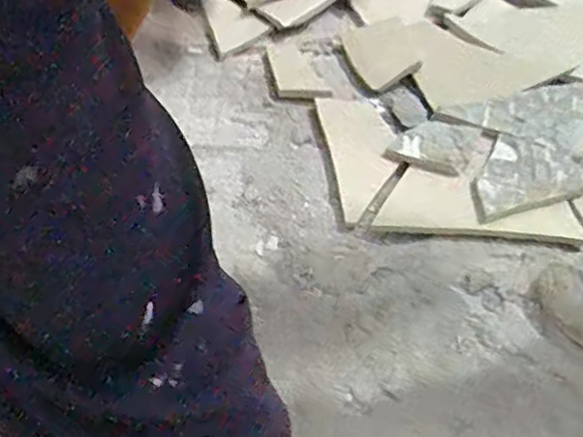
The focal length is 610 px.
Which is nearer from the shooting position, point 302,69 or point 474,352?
point 474,352

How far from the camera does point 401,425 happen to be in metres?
0.451

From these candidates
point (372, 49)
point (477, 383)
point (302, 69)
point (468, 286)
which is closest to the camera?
point (477, 383)

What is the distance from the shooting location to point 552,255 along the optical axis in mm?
548

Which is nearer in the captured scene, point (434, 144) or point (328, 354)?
point (328, 354)

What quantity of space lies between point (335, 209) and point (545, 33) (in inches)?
16.31

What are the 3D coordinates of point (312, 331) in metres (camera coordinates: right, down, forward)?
(0.017, 0.091, 0.496)

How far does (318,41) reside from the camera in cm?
72.7

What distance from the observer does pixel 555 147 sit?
606 millimetres

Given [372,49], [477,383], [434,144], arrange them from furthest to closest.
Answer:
[372,49] → [434,144] → [477,383]

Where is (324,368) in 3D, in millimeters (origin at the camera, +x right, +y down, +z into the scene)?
(26, 117, 477)

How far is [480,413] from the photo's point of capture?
460mm

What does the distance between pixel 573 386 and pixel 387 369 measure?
145 mm

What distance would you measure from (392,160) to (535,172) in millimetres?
132

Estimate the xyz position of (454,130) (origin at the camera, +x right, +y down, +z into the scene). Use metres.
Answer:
(0.162, -0.088, 0.606)

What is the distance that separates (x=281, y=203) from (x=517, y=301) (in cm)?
22.5

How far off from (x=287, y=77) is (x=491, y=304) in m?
0.324

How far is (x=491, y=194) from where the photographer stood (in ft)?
1.814

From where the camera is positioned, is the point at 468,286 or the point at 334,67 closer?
the point at 468,286

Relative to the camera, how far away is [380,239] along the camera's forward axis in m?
0.553

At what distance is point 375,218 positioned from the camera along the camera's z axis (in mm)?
562

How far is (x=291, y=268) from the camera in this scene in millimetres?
531

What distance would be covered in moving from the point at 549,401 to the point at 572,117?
304 millimetres
